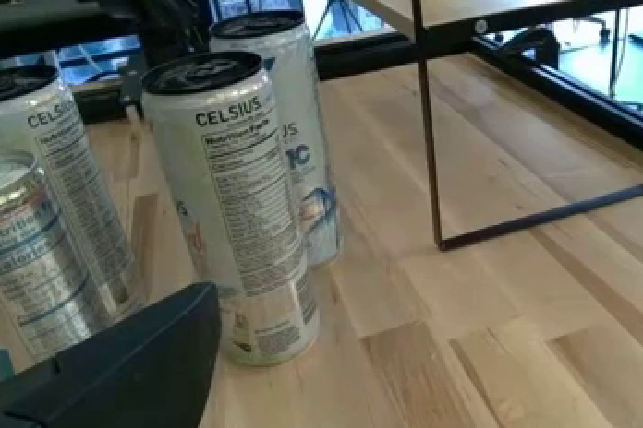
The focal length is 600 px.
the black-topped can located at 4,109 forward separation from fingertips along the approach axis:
16.5 cm
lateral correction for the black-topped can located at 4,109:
left
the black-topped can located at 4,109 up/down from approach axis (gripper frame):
0.5 cm up
